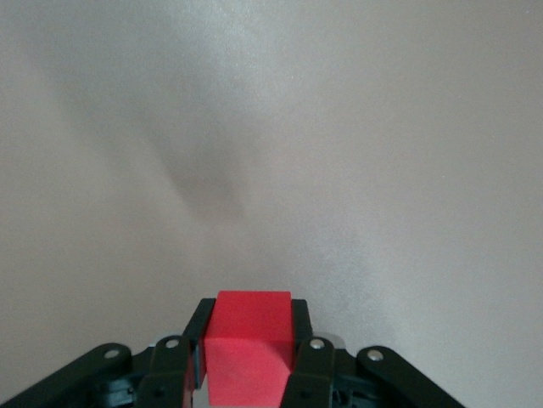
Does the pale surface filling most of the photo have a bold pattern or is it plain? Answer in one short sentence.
It is plain, with only soft shadows and a faint sheen.
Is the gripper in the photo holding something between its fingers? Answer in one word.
Yes
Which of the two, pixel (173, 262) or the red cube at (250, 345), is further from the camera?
pixel (173, 262)
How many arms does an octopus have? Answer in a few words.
Eight arms
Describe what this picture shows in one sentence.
A black robotic gripper at the bottom of the view holds a red block in front of a plain greyish surface.
